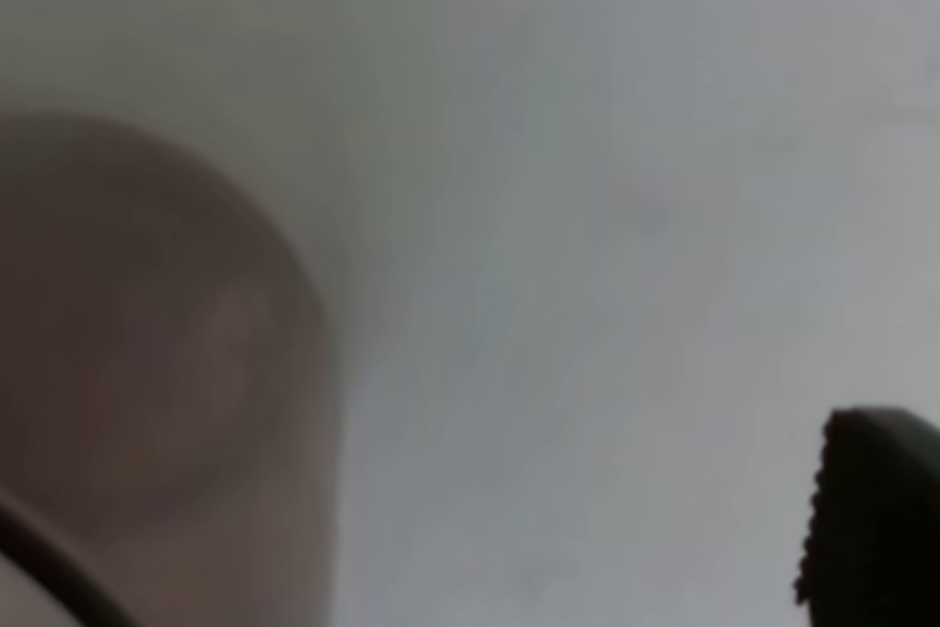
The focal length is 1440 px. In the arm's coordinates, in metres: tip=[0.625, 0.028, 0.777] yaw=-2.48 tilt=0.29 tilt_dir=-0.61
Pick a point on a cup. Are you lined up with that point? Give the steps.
Cup: pixel (122, 357)
Where the gripper would land: (355, 347)
Gap right in the image ~ -0.027 m
Gap up in the image ~ -0.002 m
Image right, in the arm's axes = (cos(yaw), sin(yaw)) = (cos(-2.48), sin(-2.48)) = (-0.789, -0.614)
Image up, in the arm's axes = (-sin(yaw), cos(yaw)) = (0.614, -0.789)
Move = gap right * image right + gap up * image up = -0.027 * (-0.789, -0.614) + (-0.002) * (0.614, -0.789) = (0.020, 0.018) m
Target = tip + move = (0.625, 0.028) + (0.020, 0.018) = (0.645, 0.046) m
Distance to move = sqrt(0.020**2 + 0.018**2) = 0.027 m
Lined up (within 0.02 m)? 0.027 >= 0.02, so no
